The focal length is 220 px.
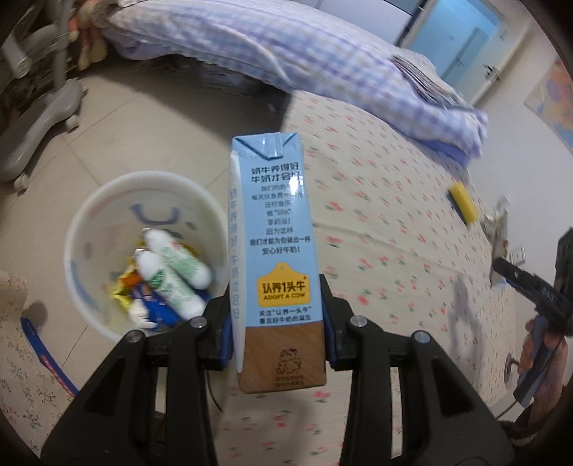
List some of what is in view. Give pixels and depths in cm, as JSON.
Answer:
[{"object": "tall blue milk carton", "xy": [276, 258], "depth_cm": 8.8}, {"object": "white plastic bin", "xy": [90, 215], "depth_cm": 17.4}]

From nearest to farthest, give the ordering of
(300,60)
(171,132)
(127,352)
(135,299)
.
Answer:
(127,352), (135,299), (300,60), (171,132)

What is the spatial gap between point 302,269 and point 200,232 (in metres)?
0.227

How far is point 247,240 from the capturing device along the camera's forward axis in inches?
3.52

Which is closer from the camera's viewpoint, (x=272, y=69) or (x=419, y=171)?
(x=419, y=171)

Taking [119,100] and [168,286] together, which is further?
[119,100]

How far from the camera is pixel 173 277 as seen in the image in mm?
251

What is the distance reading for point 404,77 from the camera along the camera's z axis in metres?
0.370

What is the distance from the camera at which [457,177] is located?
0.411 m

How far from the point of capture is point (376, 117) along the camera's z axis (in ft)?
1.308

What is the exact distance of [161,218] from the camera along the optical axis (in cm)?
28.3

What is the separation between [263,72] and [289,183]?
55.9cm

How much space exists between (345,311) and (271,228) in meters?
0.047

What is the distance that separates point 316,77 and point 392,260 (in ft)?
1.446

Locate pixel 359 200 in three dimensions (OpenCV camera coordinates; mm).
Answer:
(101, -32, 263)

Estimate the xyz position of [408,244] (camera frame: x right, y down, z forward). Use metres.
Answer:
(0.173, 0.024, 0.256)

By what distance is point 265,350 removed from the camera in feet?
0.256

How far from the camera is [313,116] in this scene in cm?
33.8
